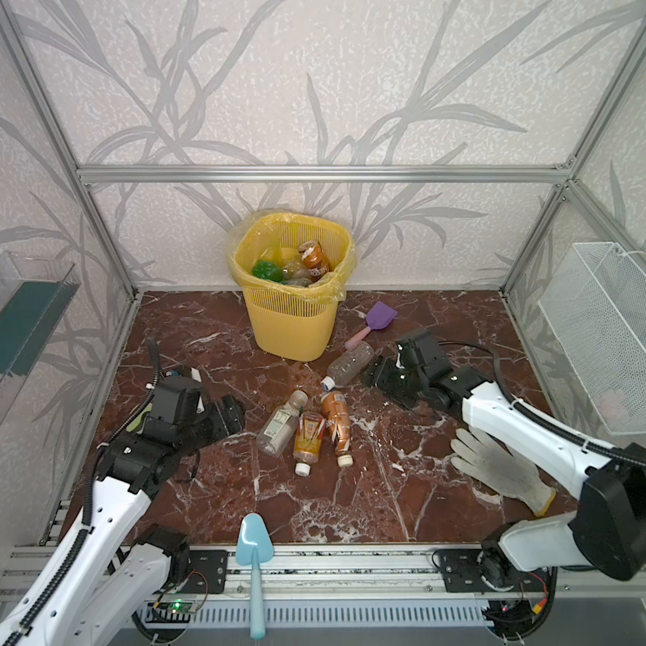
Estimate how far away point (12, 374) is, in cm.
61.4
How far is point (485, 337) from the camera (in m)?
1.12
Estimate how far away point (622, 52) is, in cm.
79.6
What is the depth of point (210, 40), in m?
0.78
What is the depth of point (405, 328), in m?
1.15
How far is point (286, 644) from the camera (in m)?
0.68
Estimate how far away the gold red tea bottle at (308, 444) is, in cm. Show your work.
Endpoints: (302, 477), (313, 410)
True size ≈ 14.5 cm
Apparent size = √((313 − 302)² + (477 − 410)²) = 68 px
Focal length ≈ 400 px
Distance from the camera = focal length × true size ÷ apparent size = 400 × 14.5 ÷ 68 = 85.3 cm
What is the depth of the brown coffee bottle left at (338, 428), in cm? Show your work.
Endpoints: (332, 390), (344, 467)
True size ≈ 16.9 cm
Apparent size = √((344 − 332)² + (467 − 390)²) = 78 px
Distance from the camera = focal length × true size ÷ apparent size = 400 × 16.9 ÷ 78 = 86.7 cm
